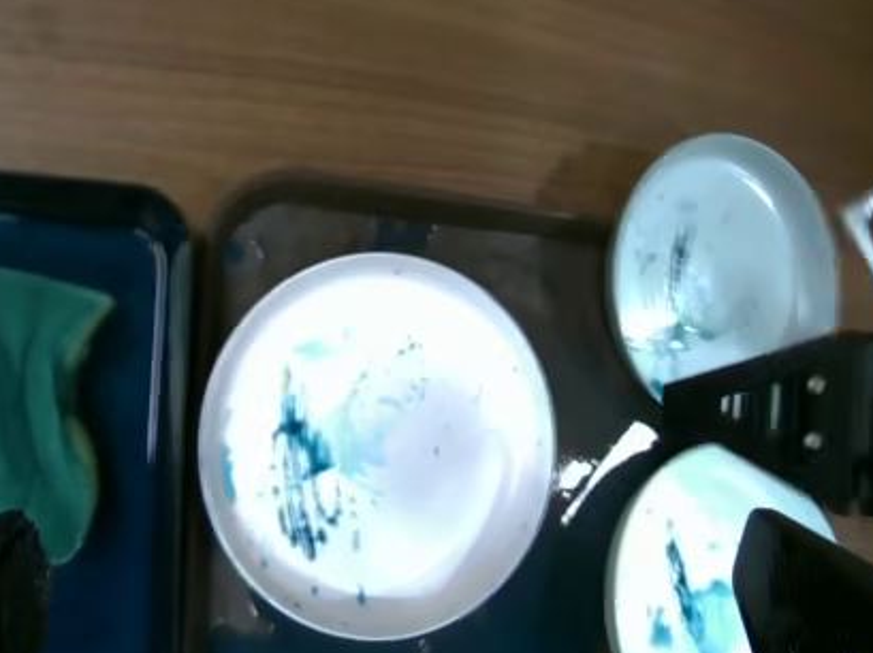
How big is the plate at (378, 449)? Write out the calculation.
Physical size ~ 18.6 cm
Edges: (376, 255), (376, 639)
Size in pixels = 639 - 255 = 384 px
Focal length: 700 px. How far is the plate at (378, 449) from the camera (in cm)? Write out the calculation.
Distance = focal length * physical size / size in pixels = 700 * 18.6 / 384 = 33.9 cm
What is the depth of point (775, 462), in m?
0.273
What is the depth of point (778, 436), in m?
0.278
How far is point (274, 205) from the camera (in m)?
0.355
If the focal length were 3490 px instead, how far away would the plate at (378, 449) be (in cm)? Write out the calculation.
Distance = focal length * physical size / size in pixels = 3490 * 18.6 / 384 = 169.0 cm
